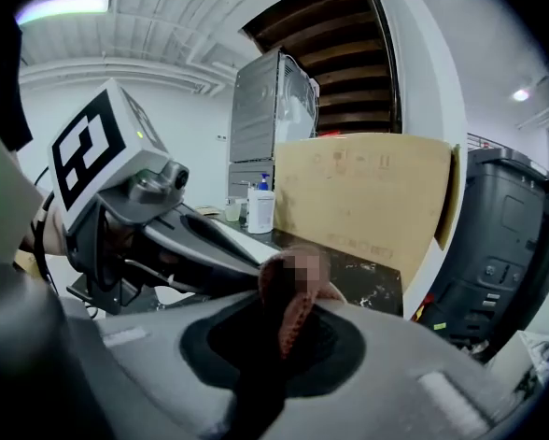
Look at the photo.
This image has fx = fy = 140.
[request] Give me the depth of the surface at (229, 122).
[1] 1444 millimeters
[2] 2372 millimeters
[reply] 2
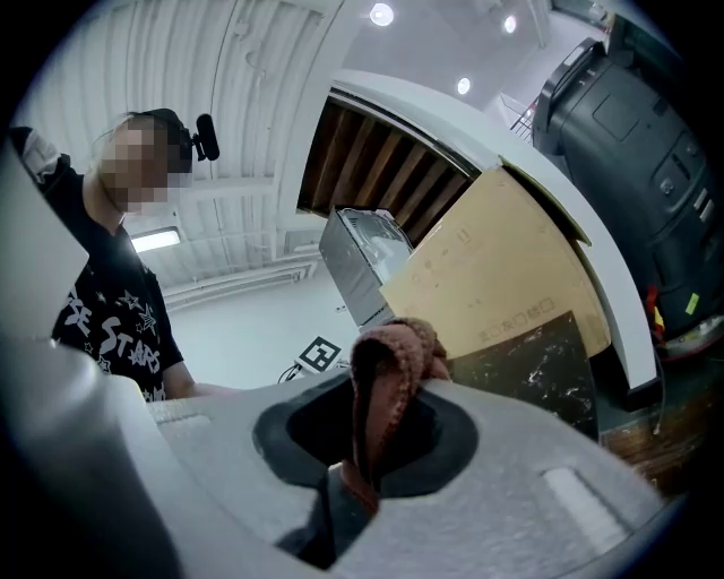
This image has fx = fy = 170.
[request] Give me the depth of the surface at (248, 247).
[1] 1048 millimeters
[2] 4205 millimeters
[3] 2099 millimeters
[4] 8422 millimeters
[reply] 3
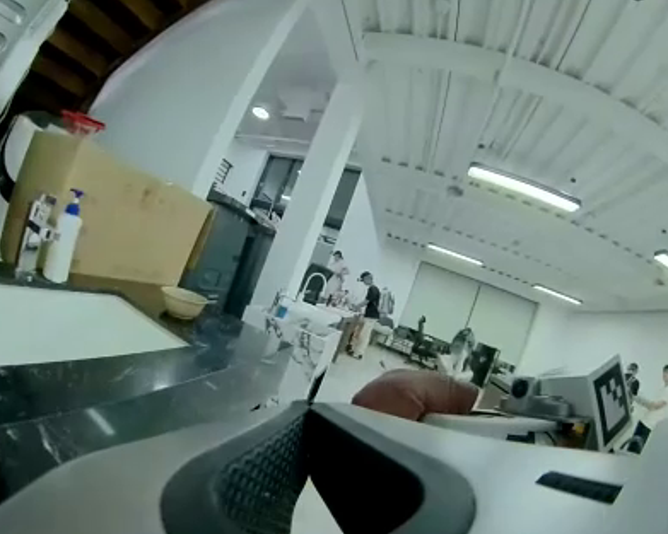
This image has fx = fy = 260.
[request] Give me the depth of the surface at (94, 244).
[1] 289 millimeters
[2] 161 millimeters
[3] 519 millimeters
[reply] 3
